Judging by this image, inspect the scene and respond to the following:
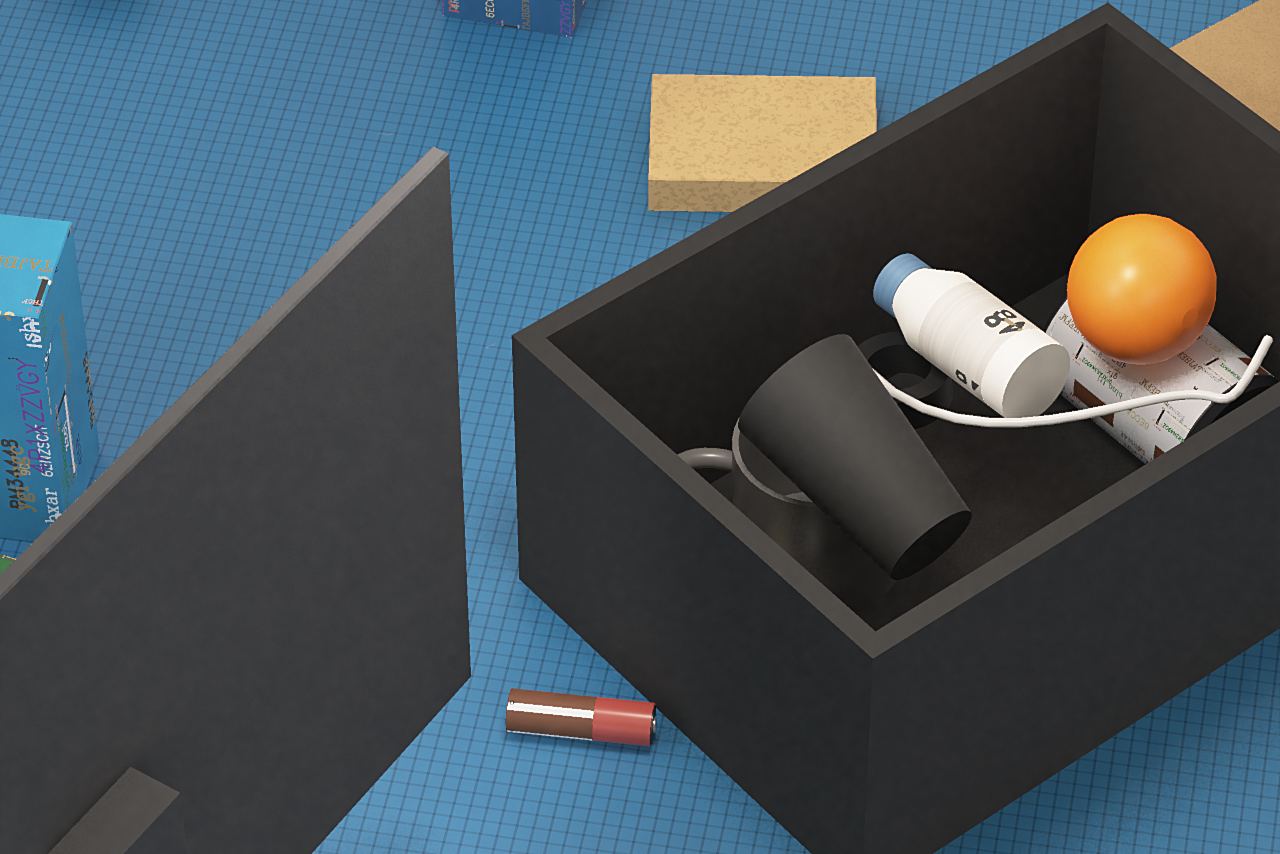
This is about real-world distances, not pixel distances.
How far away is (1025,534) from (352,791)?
0.43 metres

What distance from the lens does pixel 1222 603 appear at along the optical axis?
2.28 meters

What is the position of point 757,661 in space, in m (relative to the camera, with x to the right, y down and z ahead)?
(0.054, 0.108, 2.191)

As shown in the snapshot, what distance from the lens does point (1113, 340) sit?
7.619ft

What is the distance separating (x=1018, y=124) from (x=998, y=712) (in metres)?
0.34

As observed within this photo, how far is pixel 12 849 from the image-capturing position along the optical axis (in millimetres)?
1857

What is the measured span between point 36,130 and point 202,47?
0.11 metres

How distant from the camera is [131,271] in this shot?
2.52 m

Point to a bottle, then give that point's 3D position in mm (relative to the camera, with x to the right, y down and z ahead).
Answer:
[973,337], at (159, -43, 2269)

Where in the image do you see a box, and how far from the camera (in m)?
(747,134), 2.553 m

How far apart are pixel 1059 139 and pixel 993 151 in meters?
0.05

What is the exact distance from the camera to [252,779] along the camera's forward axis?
201.7cm

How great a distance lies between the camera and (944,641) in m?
2.13

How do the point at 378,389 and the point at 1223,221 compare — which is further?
the point at 1223,221

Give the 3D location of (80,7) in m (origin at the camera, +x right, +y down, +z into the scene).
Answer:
(-0.313, -0.234, 2.663)

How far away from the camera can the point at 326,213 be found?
8.353 ft

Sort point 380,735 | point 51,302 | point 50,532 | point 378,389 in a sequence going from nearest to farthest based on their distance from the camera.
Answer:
1. point 50,532
2. point 378,389
3. point 380,735
4. point 51,302

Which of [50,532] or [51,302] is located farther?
[51,302]

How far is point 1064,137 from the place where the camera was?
243.0 cm
